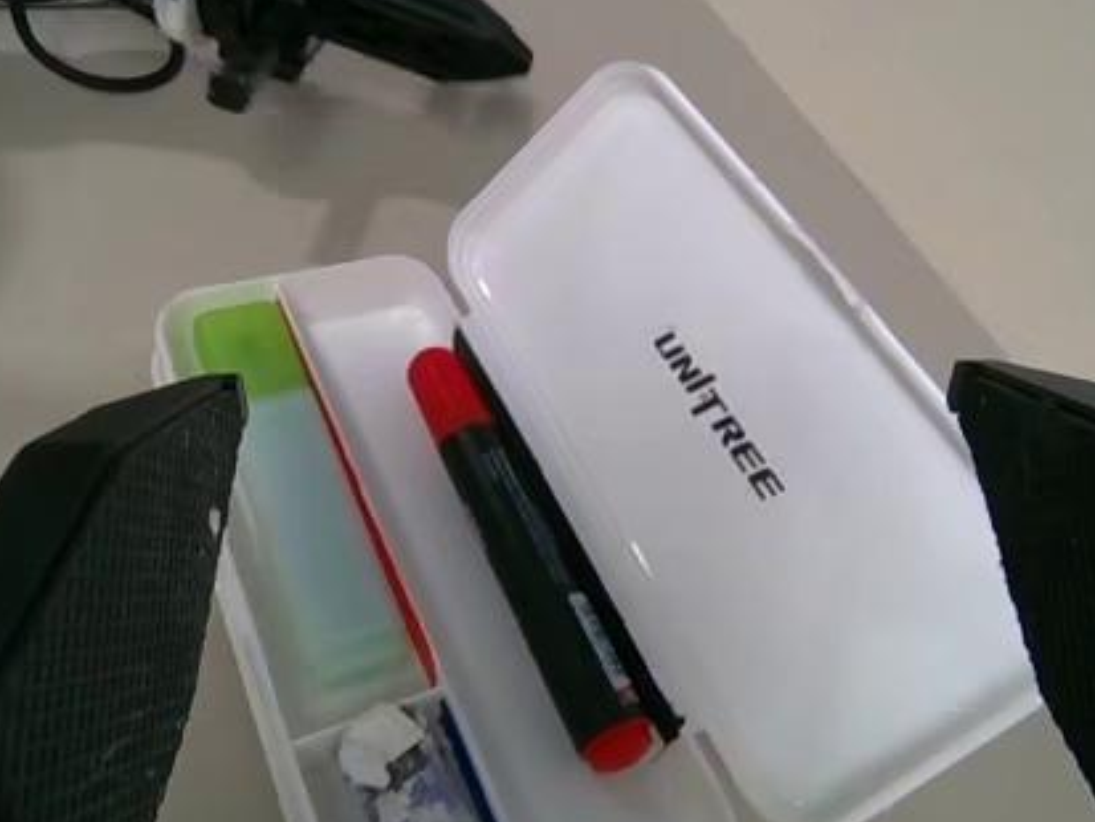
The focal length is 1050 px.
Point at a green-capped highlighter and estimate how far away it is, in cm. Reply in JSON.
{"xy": [348, 629], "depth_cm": 24.9}
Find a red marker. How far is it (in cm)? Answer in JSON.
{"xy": [589, 685], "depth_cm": 23.8}
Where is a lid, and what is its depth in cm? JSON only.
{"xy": [759, 470], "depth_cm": 25.4}
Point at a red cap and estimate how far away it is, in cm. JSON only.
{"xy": [446, 399], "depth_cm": 28.7}
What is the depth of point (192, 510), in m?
0.086
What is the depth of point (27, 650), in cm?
6.0
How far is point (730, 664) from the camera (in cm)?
24.6
